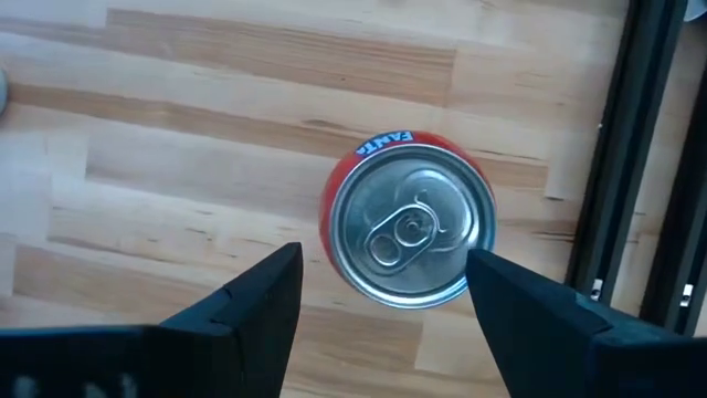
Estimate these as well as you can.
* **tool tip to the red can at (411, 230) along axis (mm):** 25
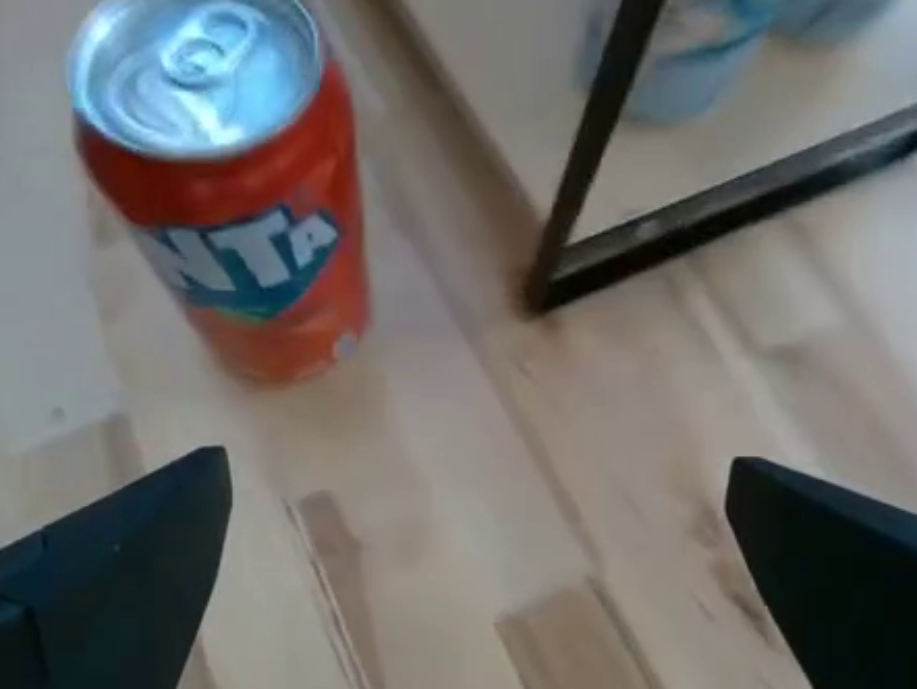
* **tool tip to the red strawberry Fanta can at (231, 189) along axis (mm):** 55
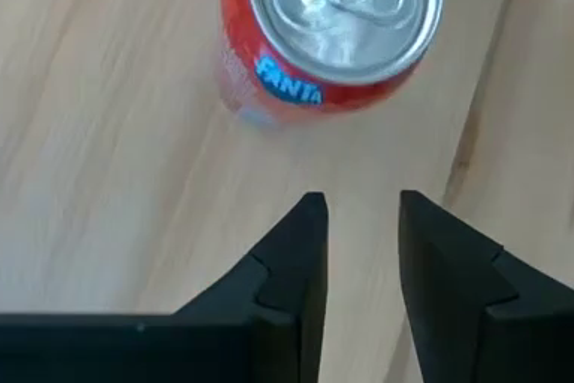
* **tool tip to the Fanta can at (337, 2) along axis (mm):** 32
